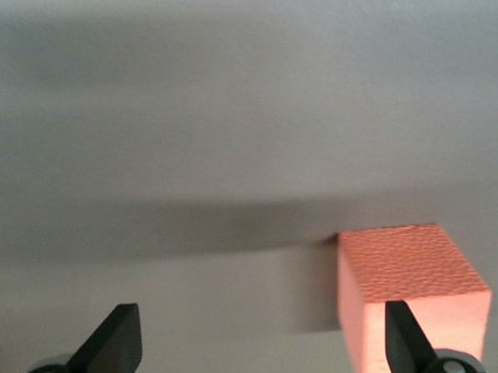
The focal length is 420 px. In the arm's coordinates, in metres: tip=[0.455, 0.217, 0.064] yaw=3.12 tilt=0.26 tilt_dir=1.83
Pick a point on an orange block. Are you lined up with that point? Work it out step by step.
Orange block: at (411, 264)
Spot straight below the gripper: (260, 220)
Error right in the picture ≈ 0.074 m
Error up in the picture ≈ -0.011 m
Picture right, in the arm's axes = (cos(yaw), sin(yaw)) = (cos(3.12), sin(3.12)) = (-1.000, 0.022)
Picture up, in the arm's axes = (-sin(yaw), cos(yaw)) = (-0.022, -1.000)
Move = error right × picture right + error up × picture up = 0.074 × (-1.000, 0.022) + (-0.011) × (-0.022, -1.000) = (-0.074, 0.013) m
Target = tip + move = (0.455, 0.217) + (-0.074, 0.013) = (0.381, 0.230) m
Distance to move = √((-0.074)² + 0.013²) = 0.075 m
Lined up (within 0.02 m)? 0.075 ≥ 0.02, so no
